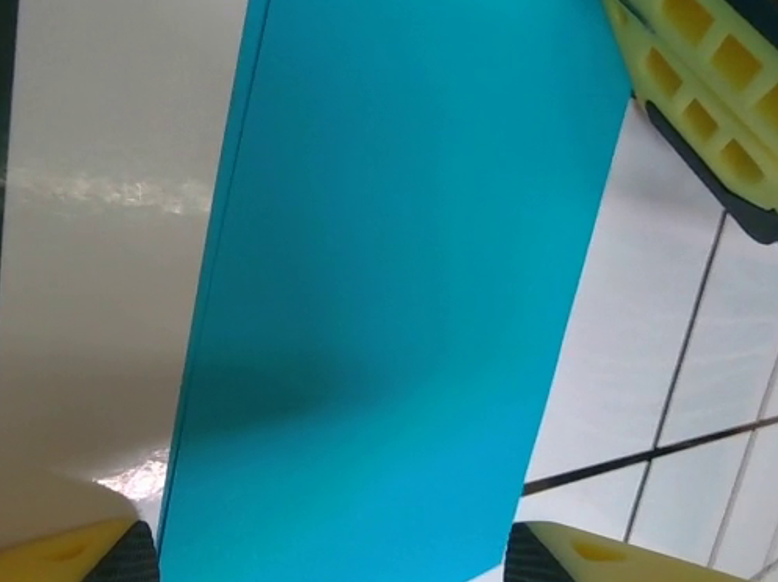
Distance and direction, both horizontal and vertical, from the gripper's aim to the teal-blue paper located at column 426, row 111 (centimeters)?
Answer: 1.6 to the right / 5.8 up
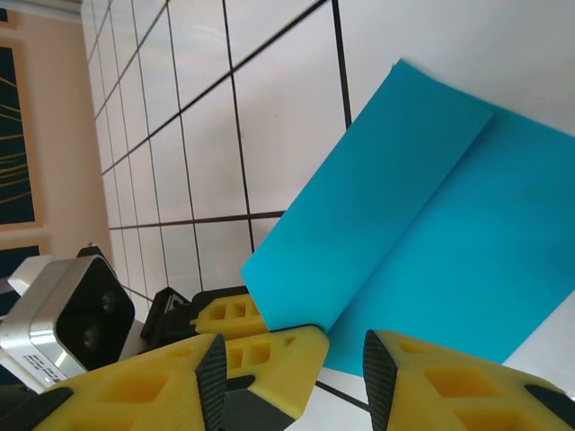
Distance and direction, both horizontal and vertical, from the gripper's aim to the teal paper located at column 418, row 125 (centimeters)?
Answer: 4.5 to the right / 4.6 up
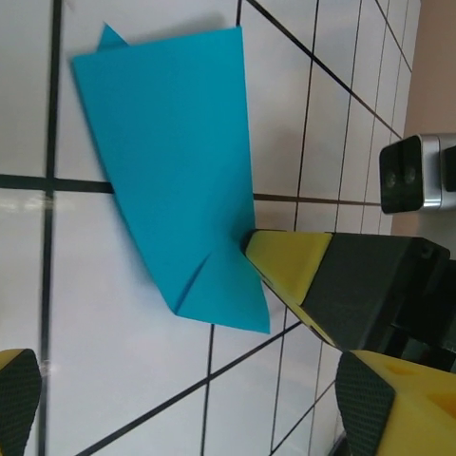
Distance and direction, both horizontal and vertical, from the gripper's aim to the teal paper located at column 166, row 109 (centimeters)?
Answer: 0.8 to the left / 4.9 up
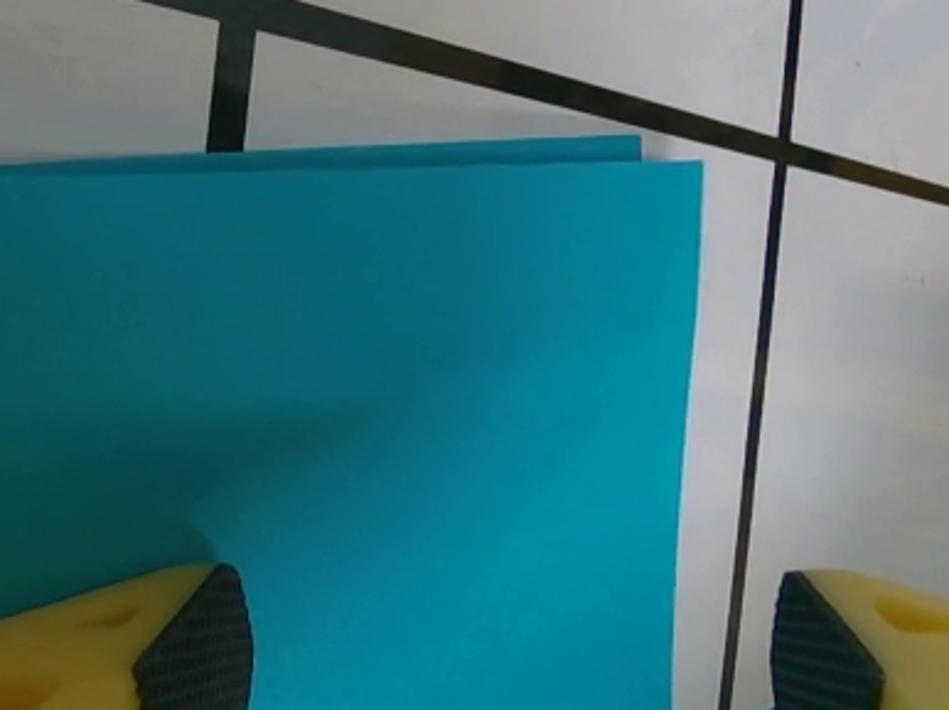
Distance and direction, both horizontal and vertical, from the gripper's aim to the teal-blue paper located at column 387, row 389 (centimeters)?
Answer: 1.3 to the left / 1.2 up
